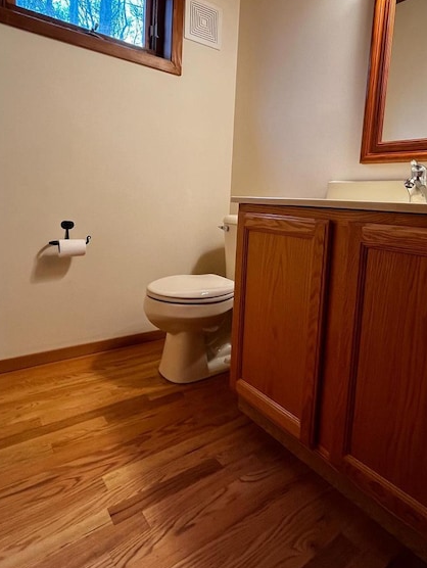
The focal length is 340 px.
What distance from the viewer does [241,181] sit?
2.03 m

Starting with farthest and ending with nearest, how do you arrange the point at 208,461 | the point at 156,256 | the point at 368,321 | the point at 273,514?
the point at 156,256 > the point at 208,461 > the point at 273,514 > the point at 368,321

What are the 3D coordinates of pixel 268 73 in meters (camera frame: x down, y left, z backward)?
(-1.17, -0.31, -1.75)

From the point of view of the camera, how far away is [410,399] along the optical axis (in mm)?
732

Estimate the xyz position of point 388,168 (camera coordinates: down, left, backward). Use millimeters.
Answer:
(-470, -708, -1267)

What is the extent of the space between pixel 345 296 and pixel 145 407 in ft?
3.13

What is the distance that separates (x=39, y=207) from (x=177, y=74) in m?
0.99

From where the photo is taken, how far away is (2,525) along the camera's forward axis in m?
0.99

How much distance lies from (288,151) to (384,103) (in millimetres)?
541

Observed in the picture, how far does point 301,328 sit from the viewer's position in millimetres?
970

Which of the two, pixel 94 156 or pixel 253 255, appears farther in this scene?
pixel 94 156

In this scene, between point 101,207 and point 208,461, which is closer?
point 208,461

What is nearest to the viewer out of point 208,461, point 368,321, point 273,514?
point 368,321

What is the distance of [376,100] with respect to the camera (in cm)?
125

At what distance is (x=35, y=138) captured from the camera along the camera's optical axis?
1536 millimetres

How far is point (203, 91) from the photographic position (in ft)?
6.19

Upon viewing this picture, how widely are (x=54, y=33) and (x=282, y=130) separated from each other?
113 cm

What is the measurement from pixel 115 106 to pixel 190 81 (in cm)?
47

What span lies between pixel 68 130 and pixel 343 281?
4.72 ft

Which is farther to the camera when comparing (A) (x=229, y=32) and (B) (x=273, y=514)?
(A) (x=229, y=32)

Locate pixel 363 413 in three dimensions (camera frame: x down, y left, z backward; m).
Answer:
(0.31, -0.37, -0.84)

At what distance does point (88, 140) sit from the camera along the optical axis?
1.65 metres

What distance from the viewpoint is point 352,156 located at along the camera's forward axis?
1.39 m
